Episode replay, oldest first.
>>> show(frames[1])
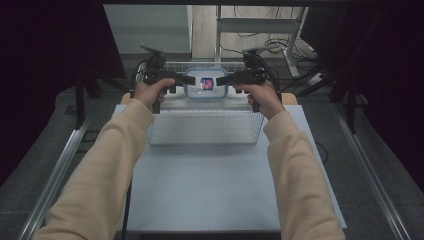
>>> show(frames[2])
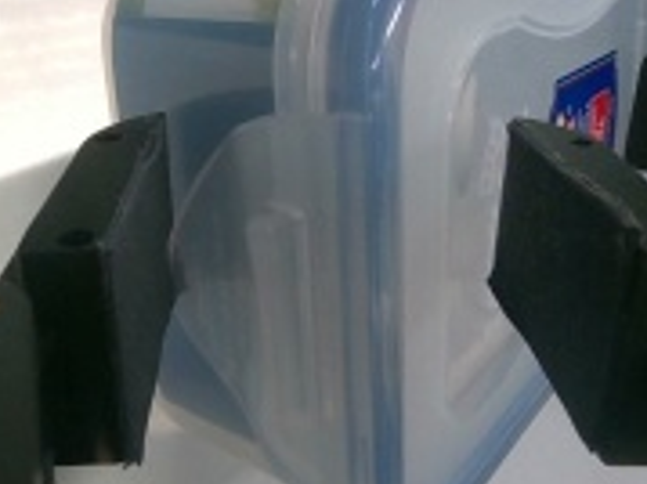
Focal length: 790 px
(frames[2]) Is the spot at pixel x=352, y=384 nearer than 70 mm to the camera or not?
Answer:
no
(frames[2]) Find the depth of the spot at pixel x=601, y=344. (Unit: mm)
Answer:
85 mm
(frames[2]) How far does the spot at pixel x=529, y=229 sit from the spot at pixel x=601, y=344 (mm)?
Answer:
21 mm
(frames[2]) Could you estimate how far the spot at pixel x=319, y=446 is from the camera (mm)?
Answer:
123 mm
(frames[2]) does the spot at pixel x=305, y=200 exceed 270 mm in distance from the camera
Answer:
no
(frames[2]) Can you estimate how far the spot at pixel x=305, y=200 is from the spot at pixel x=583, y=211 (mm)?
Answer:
38 mm
